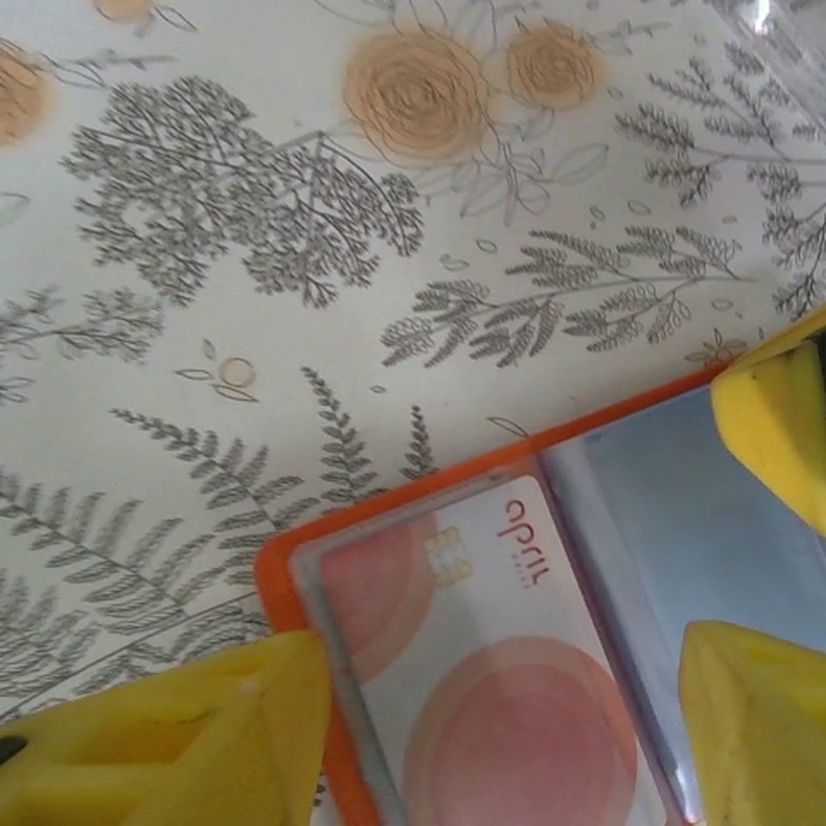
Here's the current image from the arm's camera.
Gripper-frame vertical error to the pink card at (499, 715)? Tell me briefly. You'd move 5.9 cm down.
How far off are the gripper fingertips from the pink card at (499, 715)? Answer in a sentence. The distance from the fingertips to the pink card is 7.1 cm.
